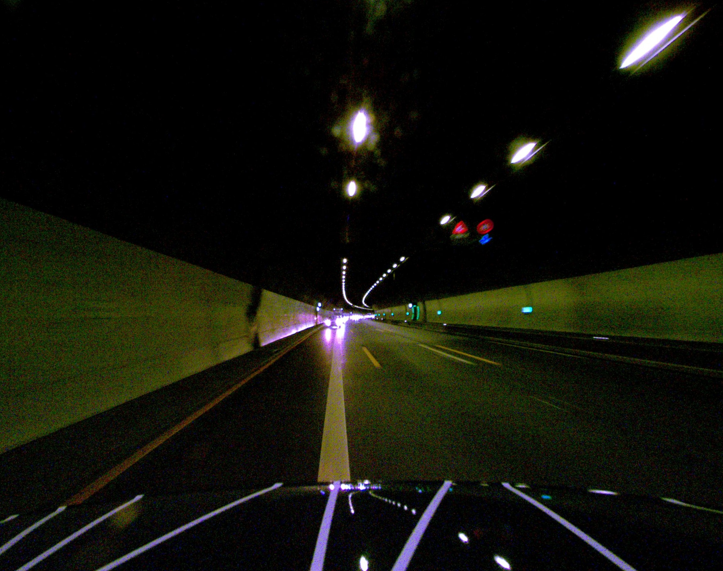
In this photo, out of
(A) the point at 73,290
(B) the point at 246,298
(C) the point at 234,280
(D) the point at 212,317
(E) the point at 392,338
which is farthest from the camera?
(E) the point at 392,338

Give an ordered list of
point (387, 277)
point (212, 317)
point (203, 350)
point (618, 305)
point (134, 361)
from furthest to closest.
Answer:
point (387, 277), point (618, 305), point (212, 317), point (203, 350), point (134, 361)

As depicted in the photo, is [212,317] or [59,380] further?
[212,317]

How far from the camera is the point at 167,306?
24.9 feet

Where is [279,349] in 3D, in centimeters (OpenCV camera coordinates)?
(-397, 307, 1524)

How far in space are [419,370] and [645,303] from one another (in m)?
11.7

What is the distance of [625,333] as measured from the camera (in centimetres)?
1518

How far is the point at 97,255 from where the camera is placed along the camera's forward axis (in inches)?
206

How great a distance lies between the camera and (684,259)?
508 inches

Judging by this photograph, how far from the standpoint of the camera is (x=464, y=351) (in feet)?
43.7

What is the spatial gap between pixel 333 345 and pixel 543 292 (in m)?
13.6

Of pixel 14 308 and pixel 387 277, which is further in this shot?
pixel 387 277

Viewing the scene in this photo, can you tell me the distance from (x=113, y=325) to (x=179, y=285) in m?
2.50

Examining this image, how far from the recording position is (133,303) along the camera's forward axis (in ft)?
20.7

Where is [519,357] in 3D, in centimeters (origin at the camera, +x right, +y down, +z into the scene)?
(520, 244, 1122)

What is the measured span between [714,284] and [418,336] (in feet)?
41.7

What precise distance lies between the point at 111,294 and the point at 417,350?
1084 cm

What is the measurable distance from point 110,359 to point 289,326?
20.8 meters

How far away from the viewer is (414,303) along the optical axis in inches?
2273

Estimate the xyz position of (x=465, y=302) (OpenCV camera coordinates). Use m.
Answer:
(10.27, 1.86, 33.94)

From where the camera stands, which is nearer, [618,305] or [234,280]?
[234,280]

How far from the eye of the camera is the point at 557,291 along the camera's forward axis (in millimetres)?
20072

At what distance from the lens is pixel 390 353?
12863mm
